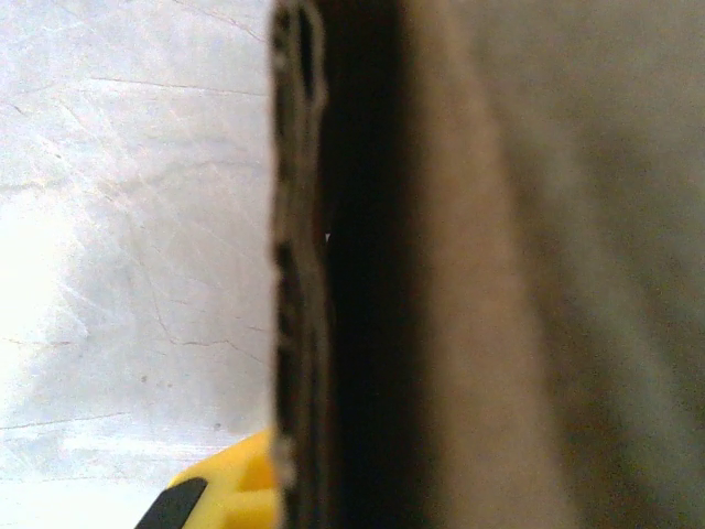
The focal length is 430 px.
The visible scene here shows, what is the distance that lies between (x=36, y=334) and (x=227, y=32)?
21.0cm

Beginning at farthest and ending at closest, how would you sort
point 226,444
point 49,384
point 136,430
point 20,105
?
point 226,444, point 136,430, point 49,384, point 20,105

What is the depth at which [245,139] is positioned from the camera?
0.277 metres

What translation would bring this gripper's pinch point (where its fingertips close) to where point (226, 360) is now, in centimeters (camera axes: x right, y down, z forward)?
(-8.3, 3.0, 20.2)

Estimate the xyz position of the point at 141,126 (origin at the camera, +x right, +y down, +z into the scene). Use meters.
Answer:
(-0.119, -0.081, 0.250)

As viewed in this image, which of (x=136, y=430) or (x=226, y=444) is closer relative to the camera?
(x=136, y=430)

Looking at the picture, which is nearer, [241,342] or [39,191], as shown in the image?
[39,191]

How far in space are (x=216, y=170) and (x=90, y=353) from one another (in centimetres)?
13.4

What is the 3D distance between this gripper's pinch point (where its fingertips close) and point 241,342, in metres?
0.218

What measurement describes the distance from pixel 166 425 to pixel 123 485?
0.045 metres

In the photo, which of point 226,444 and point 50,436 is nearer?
point 50,436

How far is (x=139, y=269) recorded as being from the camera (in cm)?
26.2

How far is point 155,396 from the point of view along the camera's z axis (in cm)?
27.8

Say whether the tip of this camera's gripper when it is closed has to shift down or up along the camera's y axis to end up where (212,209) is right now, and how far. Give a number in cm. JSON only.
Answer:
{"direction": "up", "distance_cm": 7.1}

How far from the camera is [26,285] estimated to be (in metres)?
0.238

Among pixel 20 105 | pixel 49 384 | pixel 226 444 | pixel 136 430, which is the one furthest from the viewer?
pixel 226 444

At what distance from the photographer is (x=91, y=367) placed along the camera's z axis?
0.849ft

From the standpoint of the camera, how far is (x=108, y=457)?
27.1 centimetres

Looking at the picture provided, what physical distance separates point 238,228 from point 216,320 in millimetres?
63

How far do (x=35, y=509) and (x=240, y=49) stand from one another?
30.6 cm

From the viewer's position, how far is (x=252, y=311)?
0.298m

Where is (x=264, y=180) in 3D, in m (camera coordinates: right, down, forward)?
(-0.054, -0.057, 0.287)

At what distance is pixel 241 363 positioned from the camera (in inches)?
11.82

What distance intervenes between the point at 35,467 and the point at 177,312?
0.120 m

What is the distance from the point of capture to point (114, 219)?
252mm

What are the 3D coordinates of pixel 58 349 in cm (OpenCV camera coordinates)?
(-16.7, 4.9, 25.0)
